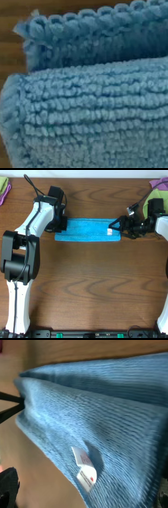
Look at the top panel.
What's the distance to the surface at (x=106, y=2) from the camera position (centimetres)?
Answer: 7.9 cm
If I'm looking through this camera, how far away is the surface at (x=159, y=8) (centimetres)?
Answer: 7.7 cm
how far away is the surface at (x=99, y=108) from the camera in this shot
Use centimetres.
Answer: 7.4 cm
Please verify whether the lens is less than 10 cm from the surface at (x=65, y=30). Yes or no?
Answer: yes
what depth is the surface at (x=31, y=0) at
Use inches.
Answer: 3.1 in
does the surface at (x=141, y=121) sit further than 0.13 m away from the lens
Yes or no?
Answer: no
